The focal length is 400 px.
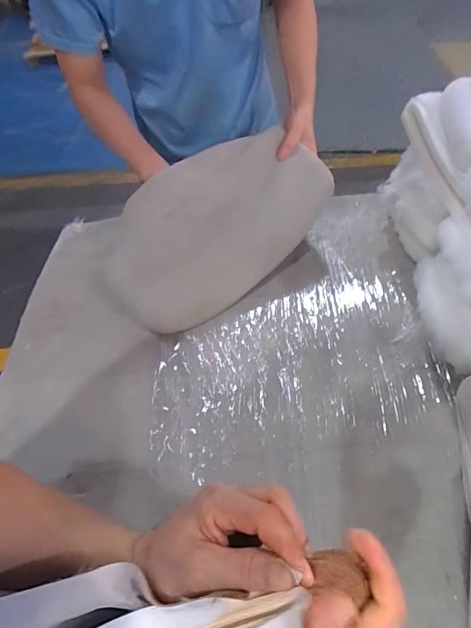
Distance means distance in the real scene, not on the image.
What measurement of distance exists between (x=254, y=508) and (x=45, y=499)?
21.0 centimetres

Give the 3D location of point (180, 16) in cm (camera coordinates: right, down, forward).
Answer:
(-9.3, -51.5, 68.5)

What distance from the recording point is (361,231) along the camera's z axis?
2.753 feet

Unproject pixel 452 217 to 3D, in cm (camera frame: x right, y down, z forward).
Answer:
(33.7, -14.9, 58.9)

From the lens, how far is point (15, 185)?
8.110ft

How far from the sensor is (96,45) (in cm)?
70.9

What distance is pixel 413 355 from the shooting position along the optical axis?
2.106 ft

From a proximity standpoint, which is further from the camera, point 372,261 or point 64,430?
point 372,261

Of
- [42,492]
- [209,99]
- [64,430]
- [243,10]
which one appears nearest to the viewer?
[42,492]

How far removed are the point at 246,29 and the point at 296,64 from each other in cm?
16.2

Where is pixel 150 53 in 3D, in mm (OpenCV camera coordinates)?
(-158, -489, 747)

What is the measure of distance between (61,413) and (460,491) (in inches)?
22.58

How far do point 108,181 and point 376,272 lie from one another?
2081 millimetres

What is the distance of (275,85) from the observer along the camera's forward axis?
35.90 inches

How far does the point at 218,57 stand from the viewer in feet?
2.553

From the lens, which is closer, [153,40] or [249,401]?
[249,401]

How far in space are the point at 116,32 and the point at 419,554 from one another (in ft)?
3.051

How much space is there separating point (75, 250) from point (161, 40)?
0.452 metres

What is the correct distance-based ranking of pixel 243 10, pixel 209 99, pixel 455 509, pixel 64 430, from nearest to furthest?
pixel 455 509
pixel 64 430
pixel 243 10
pixel 209 99

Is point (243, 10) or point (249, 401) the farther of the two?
point (243, 10)

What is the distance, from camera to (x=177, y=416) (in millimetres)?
609

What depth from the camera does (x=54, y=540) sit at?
0.343 m

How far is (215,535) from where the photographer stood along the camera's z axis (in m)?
0.293
